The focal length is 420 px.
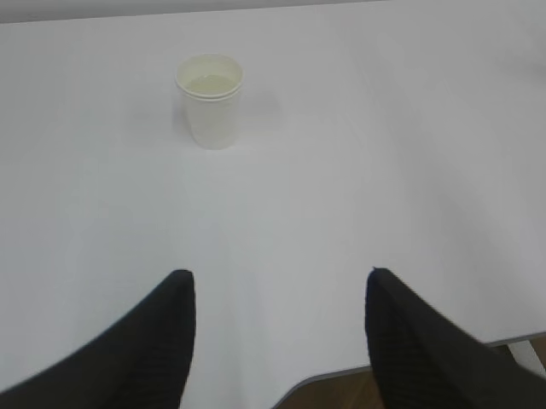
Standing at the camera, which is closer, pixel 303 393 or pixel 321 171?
pixel 303 393

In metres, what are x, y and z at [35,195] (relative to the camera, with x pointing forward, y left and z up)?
(0.429, 0.240, -0.005)

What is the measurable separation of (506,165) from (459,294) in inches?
7.04

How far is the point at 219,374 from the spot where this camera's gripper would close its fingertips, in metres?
0.238

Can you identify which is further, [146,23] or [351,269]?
[146,23]

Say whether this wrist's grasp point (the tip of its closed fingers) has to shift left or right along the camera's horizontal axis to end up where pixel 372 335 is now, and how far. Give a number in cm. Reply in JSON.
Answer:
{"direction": "right", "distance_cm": 2.4}

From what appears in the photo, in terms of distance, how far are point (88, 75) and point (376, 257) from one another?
0.428 meters

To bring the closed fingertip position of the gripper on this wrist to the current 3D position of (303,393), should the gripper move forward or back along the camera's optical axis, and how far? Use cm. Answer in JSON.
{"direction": "forward", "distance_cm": 20.4}

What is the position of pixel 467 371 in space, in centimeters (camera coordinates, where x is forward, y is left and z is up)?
(7.0, -3.2, -3.0)

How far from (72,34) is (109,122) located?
0.201 m

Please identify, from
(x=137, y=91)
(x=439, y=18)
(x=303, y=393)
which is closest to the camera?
(x=303, y=393)

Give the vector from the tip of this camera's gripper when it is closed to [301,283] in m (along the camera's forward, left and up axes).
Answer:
(0.255, -0.023, -0.051)

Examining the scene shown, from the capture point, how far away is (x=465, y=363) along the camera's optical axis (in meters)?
0.073

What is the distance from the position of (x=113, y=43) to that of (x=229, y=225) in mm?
353

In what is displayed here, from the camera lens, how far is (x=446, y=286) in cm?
37.7

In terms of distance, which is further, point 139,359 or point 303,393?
point 303,393

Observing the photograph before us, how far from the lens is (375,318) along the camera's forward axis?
108mm

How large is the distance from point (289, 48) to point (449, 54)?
22.5cm

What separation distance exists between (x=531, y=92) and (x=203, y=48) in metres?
0.439

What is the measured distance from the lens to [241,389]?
0.321 metres

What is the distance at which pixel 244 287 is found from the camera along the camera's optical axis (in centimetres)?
37.2

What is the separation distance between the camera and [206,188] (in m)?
0.440

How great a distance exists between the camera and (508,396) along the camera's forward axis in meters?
0.062

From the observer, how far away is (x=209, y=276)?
37.8 centimetres

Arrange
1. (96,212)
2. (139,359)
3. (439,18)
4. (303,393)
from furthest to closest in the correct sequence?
(439,18) → (96,212) → (303,393) → (139,359)

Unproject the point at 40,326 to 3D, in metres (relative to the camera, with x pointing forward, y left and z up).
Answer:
(0.346, 0.190, -0.111)

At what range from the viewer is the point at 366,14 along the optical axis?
65.7cm
